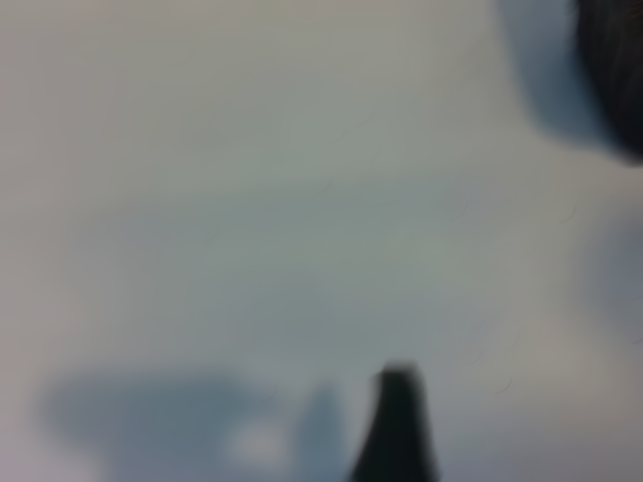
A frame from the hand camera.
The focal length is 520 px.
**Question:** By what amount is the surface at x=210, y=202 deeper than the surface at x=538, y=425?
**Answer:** 7.1 centimetres

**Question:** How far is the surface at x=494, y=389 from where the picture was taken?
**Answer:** 31.9 centimetres

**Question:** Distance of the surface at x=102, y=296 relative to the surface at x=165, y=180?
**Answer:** 9.7 centimetres

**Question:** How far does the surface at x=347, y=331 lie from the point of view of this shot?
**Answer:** 33.5 centimetres

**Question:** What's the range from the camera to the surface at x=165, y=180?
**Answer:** 38.9 centimetres

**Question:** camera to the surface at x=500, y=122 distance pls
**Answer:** 42.8 centimetres

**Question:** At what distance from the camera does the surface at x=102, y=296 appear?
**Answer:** 34.2 centimetres

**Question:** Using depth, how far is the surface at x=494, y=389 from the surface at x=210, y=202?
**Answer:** 23.0 centimetres

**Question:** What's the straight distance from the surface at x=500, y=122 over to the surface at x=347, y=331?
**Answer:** 22.2 centimetres

